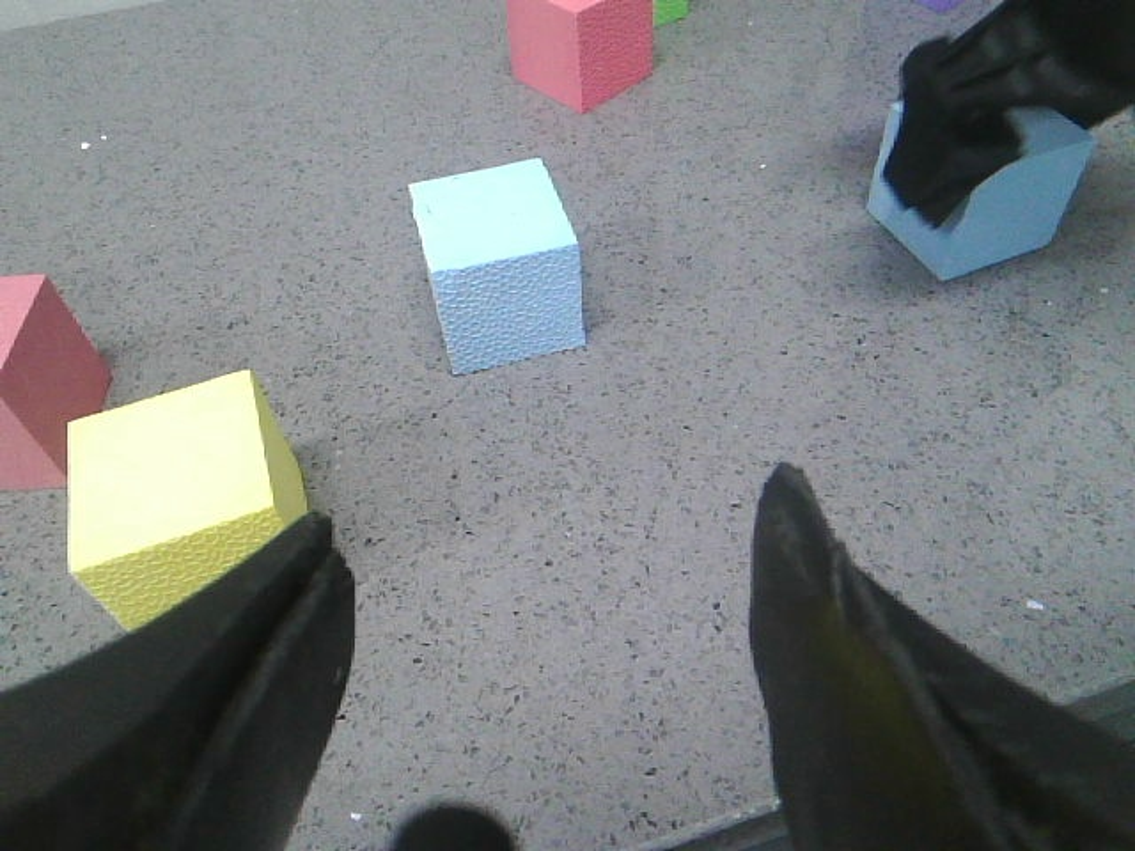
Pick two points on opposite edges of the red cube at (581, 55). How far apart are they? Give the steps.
Physical size ≈ 8.2 cm
Edges: (511, 55), (651, 55)
Size in the image = 651 − 511 = 140 px
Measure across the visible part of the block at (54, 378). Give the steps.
Physical size ≈ 7.7 cm
Edges: (54, 289), (54, 486)
Size in the image = 486 − 289 = 197 px
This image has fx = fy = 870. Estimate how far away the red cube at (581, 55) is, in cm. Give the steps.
Depth = focal length × physical size / size in the image = 870 × 8.2 / 140 = 51.0 cm
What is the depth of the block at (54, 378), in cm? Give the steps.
Depth = focal length × physical size / size in the image = 870 × 7.7 / 197 = 34.0 cm
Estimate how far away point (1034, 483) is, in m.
0.325
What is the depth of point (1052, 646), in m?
0.285
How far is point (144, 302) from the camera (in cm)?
42.1
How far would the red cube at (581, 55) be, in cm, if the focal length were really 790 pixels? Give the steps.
Depth = focal length × physical size / size in the image = 790 × 8.2 / 140 = 46.3 cm
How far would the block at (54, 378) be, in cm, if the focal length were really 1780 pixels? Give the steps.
Depth = focal length × physical size / size in the image = 1780 × 7.7 / 197 = 69.6 cm
